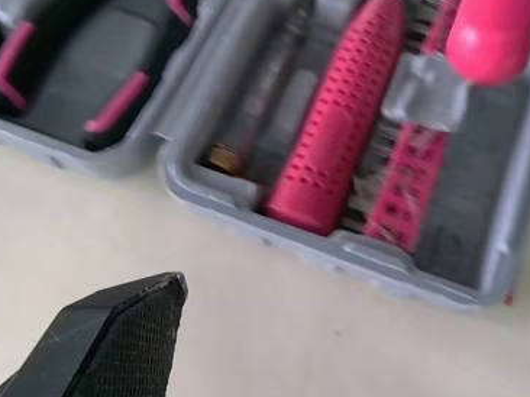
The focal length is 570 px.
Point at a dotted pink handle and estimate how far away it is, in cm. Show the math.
Location: (309, 193)
Edge pixels: (315, 99), (372, 124)
Size in pixels = sqrt((372 - 315)**2 + (124 - 99)**2) = 62 px
Real size ~ 2.2 cm
Distance from the camera = focal length * real size / size in pixels = 570 * 2.2 / 62 = 20.2 cm
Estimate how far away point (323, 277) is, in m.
0.20
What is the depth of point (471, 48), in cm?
11.6
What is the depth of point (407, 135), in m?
0.20
